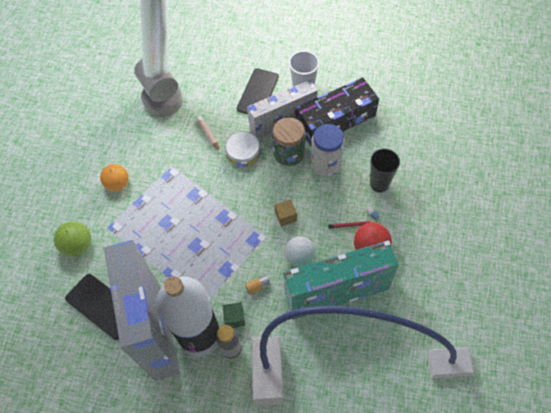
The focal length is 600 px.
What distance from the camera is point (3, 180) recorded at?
145.9 centimetres

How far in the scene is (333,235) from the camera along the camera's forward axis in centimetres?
136.6

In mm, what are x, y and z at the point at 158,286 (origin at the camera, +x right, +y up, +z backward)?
(-242, -166, -1268)

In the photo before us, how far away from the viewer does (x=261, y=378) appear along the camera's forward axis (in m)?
1.155

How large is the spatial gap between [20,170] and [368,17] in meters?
0.991

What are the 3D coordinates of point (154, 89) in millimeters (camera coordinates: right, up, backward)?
(-284, 275, -1436)

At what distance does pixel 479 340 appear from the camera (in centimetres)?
124.4

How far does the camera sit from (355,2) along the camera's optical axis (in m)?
1.697

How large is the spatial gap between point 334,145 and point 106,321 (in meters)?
0.617

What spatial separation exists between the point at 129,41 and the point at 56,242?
624 millimetres

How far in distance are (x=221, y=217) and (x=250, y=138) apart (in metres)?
0.206

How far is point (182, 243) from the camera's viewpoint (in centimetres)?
136.8

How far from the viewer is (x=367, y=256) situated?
118.2 centimetres

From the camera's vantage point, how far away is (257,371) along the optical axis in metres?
1.162

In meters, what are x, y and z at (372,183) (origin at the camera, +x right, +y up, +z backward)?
(0.225, 0.054, -1.388)

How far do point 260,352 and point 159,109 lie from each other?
68.3 centimetres

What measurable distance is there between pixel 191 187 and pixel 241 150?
0.147m

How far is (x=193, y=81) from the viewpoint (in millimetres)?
1580
